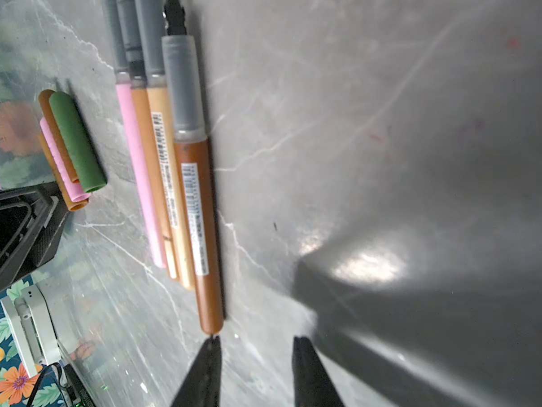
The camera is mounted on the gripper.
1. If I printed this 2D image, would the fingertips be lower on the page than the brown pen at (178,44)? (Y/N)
Y.
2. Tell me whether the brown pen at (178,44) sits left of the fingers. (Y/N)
Y.
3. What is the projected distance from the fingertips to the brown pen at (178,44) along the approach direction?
The brown pen at (178,44): 3.8 cm.
